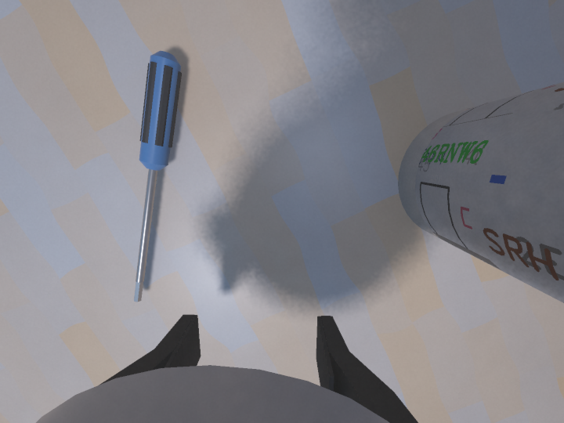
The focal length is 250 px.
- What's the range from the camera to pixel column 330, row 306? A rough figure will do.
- 12 centimeters.
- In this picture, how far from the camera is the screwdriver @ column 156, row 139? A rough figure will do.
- 10 centimeters.
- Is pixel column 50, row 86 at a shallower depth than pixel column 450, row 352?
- Yes.
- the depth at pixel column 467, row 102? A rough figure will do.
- 10 centimeters.
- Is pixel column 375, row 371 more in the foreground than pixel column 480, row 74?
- No.
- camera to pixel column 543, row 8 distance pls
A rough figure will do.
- 10 centimeters.
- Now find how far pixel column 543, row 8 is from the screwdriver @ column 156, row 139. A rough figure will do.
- 15 centimeters.
